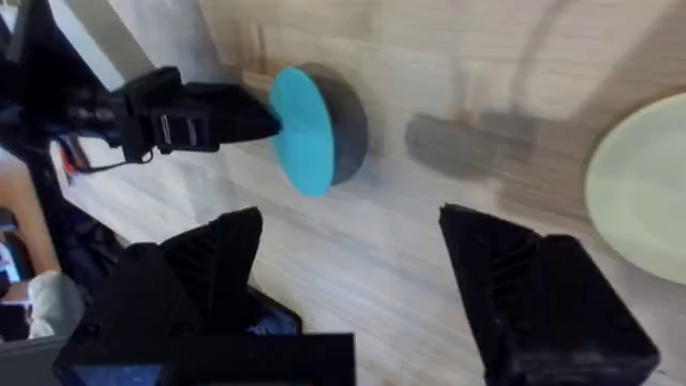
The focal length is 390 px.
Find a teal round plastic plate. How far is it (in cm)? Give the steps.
Location: (303, 140)
Endpoints: (297, 68), (307, 195)
Apparent size = √((307 − 297)² + (195 − 68)²) = 127 px
Actual size ≈ 11.2 cm
Depth = focal length × actual size / apparent size = 390 × 11.2 / 127 = 34.4 cm
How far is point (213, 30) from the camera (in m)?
0.39
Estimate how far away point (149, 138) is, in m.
0.34
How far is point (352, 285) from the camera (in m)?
0.41
